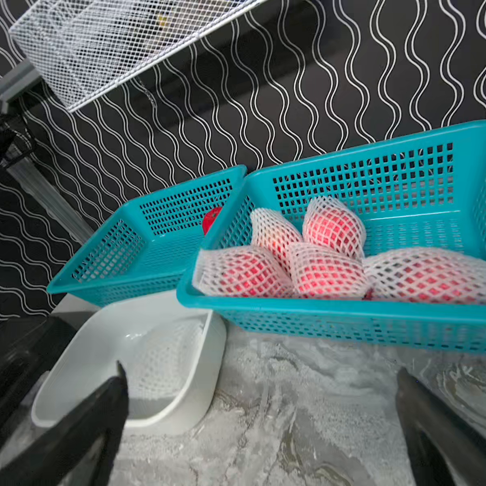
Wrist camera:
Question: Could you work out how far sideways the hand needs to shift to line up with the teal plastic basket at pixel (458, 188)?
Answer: Right: 0.252 metres.

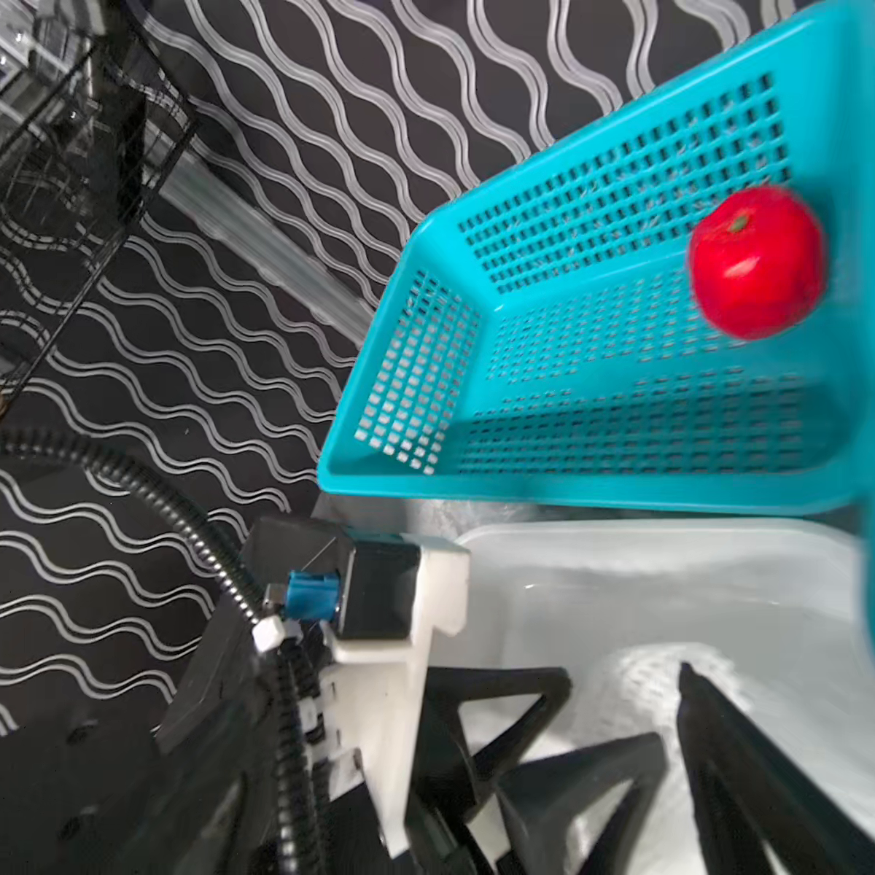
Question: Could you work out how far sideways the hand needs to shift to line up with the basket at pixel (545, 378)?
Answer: Right: 0.053 metres.

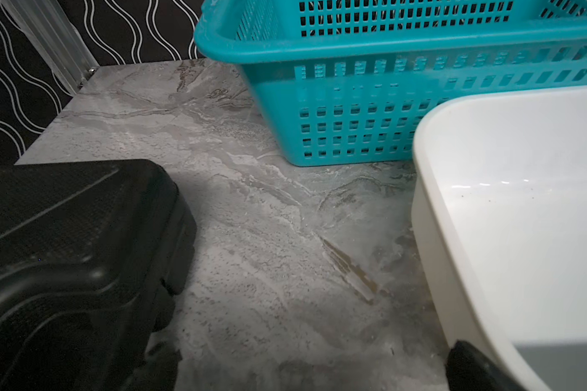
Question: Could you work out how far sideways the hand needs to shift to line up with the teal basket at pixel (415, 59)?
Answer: Right: 0.051 metres.

